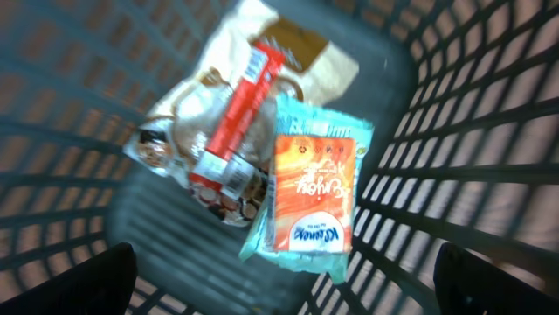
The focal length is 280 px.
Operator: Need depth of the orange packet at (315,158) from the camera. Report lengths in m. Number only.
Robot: 0.185
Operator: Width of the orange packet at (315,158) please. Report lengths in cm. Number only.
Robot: 5.1
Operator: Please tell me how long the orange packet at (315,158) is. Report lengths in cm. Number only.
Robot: 7.5
